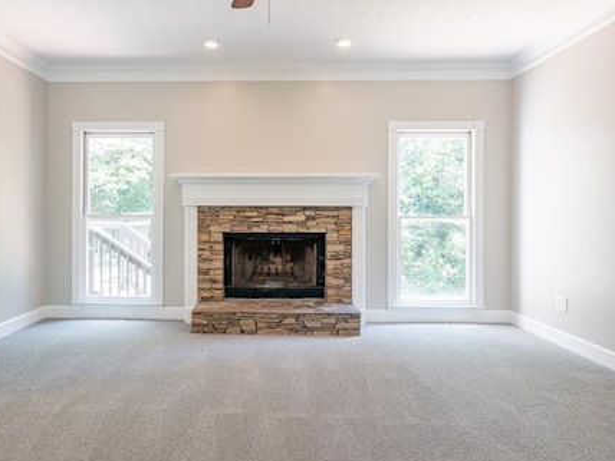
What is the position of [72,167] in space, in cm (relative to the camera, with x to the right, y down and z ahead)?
(-257, -69, 467)

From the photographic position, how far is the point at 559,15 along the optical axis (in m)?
3.44

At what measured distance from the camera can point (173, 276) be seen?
4707mm

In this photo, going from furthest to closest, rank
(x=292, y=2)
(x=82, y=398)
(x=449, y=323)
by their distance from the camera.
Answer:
1. (x=449, y=323)
2. (x=292, y=2)
3. (x=82, y=398)

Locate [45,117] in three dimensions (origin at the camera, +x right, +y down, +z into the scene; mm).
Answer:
(-2856, -1237, 4649)

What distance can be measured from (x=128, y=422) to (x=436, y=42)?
154 inches

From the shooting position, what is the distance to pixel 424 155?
15.5 feet

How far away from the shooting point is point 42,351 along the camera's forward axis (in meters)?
3.61

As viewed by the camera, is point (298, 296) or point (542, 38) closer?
point (542, 38)

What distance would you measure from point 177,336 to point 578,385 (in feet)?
10.8

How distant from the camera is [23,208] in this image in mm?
4318

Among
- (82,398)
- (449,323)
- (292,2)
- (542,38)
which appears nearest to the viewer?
(82,398)

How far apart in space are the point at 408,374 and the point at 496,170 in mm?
2599

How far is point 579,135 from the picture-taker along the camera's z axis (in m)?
3.61

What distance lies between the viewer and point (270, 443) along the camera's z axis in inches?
86.0

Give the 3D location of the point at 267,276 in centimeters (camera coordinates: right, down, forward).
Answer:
(-44, 51, 482)

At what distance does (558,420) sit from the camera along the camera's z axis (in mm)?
2464

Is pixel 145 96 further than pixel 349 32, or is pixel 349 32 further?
pixel 145 96

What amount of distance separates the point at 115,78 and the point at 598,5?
4506 mm

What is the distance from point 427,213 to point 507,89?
5.16ft

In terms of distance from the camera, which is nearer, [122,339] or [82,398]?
[82,398]

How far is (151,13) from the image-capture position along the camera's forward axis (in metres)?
3.40

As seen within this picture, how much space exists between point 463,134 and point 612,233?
1.89 metres
